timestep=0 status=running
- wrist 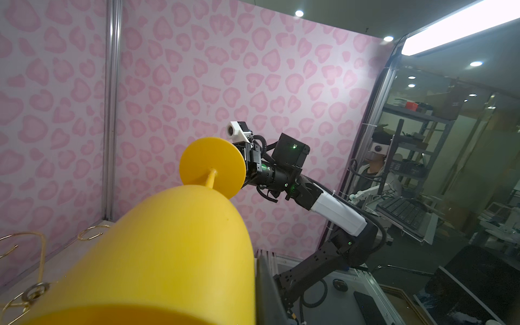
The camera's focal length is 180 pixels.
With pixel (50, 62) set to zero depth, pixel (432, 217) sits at 26 cm.
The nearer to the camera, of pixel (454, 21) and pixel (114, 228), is pixel (114, 228).
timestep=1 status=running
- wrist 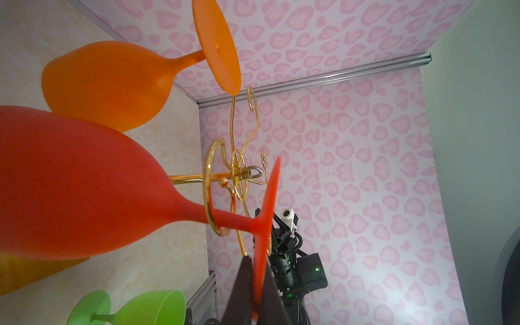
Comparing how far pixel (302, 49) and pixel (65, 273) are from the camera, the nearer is pixel (65, 273).
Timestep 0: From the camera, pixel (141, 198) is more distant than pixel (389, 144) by 15 cm.
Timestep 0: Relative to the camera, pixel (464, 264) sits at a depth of 116 cm.
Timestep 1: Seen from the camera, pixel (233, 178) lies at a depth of 21 cm.
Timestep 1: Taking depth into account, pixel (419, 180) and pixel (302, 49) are 64 cm apart.
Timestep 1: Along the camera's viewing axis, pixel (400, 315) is 68 cm out.
